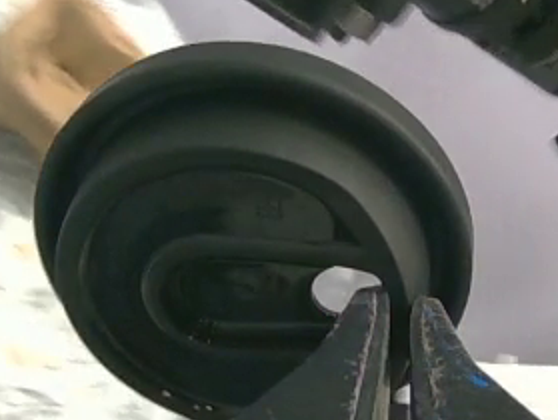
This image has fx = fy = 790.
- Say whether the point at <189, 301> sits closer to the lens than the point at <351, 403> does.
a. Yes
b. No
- b
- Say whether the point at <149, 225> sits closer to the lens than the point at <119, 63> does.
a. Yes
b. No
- a
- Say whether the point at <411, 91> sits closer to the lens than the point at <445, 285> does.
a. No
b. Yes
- a
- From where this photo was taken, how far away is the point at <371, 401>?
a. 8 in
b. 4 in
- b
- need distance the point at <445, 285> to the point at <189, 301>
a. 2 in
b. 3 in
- a
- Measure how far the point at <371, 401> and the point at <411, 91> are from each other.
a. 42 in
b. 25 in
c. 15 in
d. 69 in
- b
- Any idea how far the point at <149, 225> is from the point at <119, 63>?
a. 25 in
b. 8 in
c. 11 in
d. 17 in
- d
